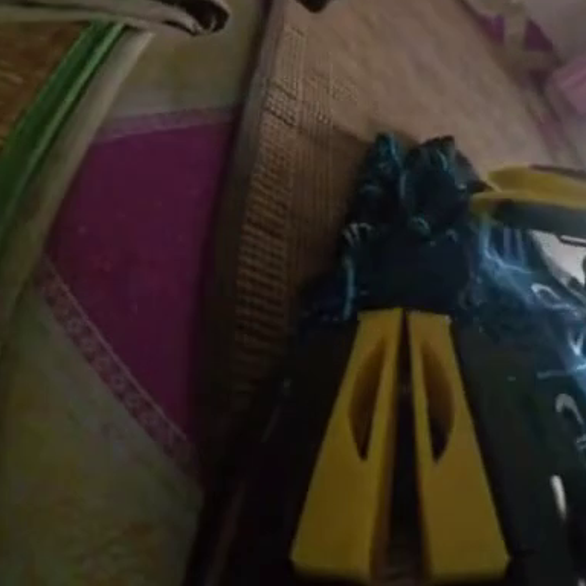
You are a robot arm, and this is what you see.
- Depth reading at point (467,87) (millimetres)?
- 836mm
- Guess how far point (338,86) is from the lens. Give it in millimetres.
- 440mm
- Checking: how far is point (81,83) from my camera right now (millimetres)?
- 227mm
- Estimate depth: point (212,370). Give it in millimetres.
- 227mm
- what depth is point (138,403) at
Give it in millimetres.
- 207mm
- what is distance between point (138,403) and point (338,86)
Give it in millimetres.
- 379mm
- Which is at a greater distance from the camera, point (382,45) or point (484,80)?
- Point (484,80)
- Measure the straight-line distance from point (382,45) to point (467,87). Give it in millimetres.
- 341mm
